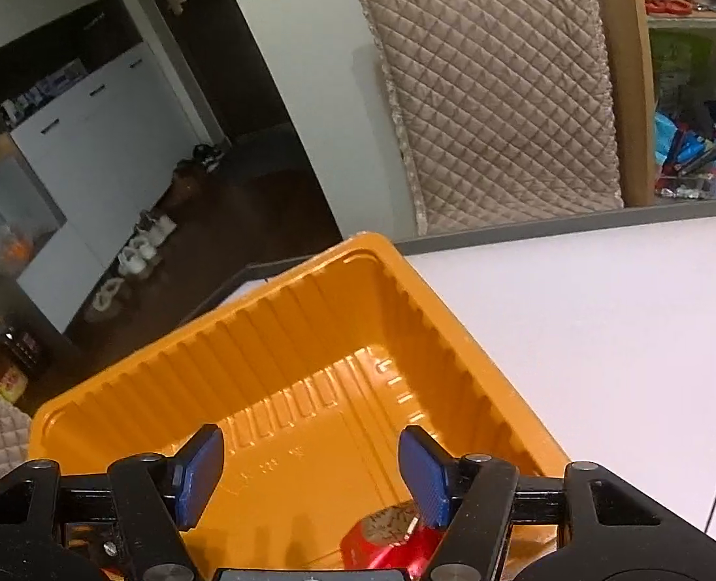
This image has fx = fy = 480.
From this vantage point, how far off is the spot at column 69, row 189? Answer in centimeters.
Roughly 188.7 centimeters
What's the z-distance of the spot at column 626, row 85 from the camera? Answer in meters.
Roughly 0.700 meters
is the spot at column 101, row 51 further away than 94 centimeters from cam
Yes
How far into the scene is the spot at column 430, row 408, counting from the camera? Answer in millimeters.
Roughly 265 millimeters
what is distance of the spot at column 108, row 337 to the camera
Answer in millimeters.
Roughly 1831 millimeters
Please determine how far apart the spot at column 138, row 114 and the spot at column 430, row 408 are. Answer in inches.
Roughly 102.9 inches
